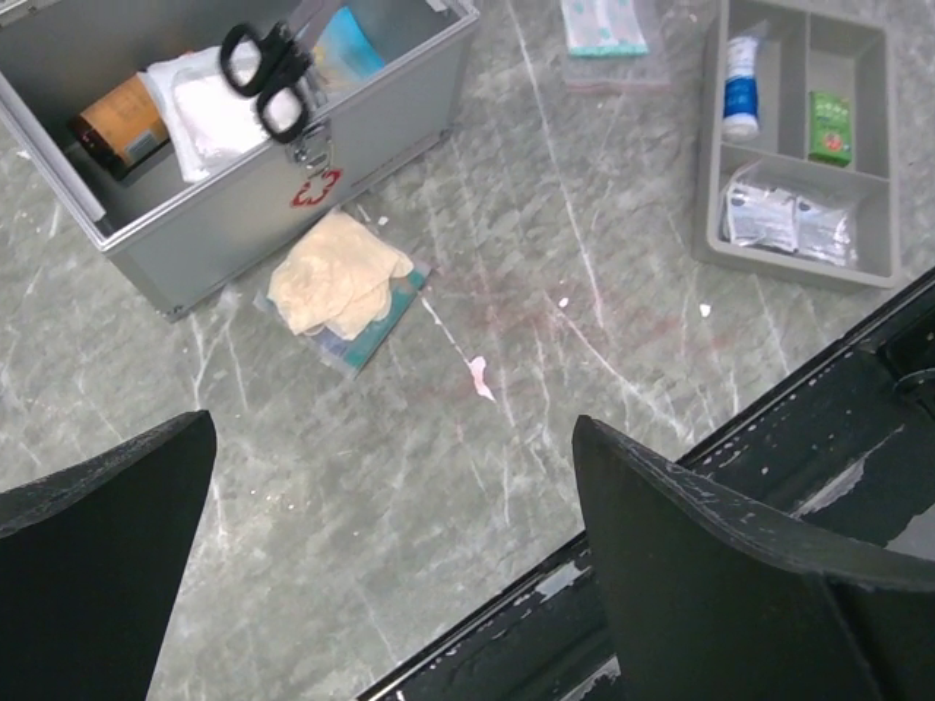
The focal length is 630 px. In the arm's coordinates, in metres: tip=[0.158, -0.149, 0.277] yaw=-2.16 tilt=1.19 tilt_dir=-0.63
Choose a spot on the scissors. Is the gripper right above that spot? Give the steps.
Scissors: at (284, 50)
Where the gripper would land: (362, 503)
Offset right in the picture ≈ -0.048 m
Offset up in the picture ≈ 0.200 m
Picture right, in the arm's axes = (cos(yaw), sin(yaw)) = (cos(-2.16), sin(-2.16)) = (-0.556, -0.831)
Picture up, in the arm's axes = (-sin(yaw), cos(yaw)) = (0.831, -0.556)
Move = offset right × picture right + offset up × picture up = -0.048 × (-0.556, -0.831) + 0.200 × (0.831, -0.556) = (0.193, -0.071) m
New position = tip + move = (0.158, -0.149) + (0.193, -0.071) = (0.351, -0.220) m
Length of the move = √(0.193² + (-0.071)²) = 0.206 m
Lined up (within 0.02 m)? 0.206 ≥ 0.02, so no
